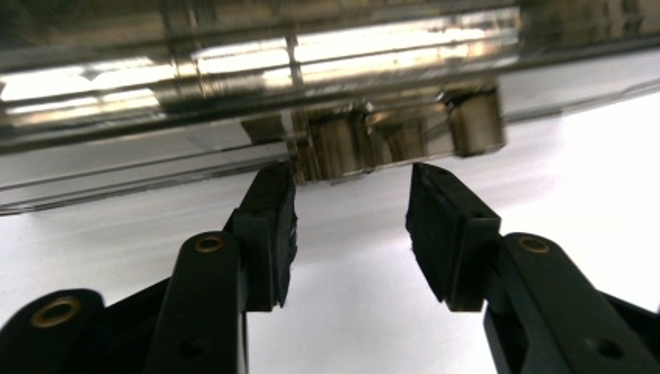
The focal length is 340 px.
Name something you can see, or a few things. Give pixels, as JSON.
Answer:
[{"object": "box wall", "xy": [234, 86]}, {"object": "small latch", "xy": [374, 141]}]

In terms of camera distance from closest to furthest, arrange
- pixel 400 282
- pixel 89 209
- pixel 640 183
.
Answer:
pixel 89 209 < pixel 400 282 < pixel 640 183

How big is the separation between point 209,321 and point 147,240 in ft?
0.328

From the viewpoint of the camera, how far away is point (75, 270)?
13.2cm

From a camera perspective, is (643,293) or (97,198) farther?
(643,293)

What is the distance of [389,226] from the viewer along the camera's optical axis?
0.504 ft

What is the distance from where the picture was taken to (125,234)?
0.135 metres

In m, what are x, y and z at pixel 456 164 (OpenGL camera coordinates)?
(0.059, 0.011, -0.158)

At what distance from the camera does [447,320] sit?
0.160 meters

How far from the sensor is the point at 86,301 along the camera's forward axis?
0.059 meters

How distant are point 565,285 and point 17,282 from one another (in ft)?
0.583

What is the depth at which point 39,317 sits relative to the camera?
56mm

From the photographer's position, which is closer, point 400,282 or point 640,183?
point 400,282

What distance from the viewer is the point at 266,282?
7.7 centimetres

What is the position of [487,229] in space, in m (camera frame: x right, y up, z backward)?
(0.036, -0.010, -0.076)

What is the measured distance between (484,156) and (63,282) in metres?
0.189

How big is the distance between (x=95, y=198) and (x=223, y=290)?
104mm

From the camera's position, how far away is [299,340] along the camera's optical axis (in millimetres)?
148
